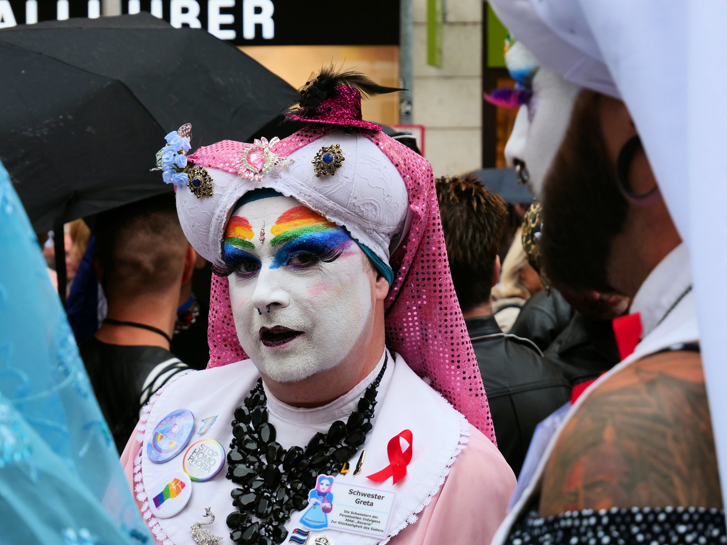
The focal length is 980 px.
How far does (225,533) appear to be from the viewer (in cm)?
231

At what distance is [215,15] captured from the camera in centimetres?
1136

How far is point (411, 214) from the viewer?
2.52 meters

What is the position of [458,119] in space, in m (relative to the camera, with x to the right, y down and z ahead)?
(1.10, -1.77, 11.28)

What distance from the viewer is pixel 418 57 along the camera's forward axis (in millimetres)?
11230

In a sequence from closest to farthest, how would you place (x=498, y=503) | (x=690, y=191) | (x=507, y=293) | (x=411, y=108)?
(x=690, y=191) < (x=498, y=503) < (x=507, y=293) < (x=411, y=108)

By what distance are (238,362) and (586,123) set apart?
5.20 ft

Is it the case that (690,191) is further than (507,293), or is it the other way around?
(507,293)

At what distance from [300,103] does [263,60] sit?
9.45 metres

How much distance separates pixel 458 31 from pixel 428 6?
1.65 feet

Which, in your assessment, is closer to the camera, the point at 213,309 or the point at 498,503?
the point at 498,503

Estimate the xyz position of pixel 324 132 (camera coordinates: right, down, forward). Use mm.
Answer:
(-97, -346, 2404)

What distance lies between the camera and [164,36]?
160 inches

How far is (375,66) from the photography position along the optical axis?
11.5 meters

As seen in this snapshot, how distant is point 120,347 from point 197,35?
1.62m

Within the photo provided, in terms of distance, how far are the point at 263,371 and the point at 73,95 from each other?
66.1 inches

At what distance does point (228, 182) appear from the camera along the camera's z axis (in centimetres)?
240

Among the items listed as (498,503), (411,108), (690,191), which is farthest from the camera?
(411,108)

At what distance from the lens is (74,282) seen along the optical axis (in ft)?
11.1

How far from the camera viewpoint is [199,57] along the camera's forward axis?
399cm

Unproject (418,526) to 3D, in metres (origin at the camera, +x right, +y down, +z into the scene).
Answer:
(0.12, 0.56, 2.18)

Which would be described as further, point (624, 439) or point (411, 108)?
point (411, 108)

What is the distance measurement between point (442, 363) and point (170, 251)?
1.25m
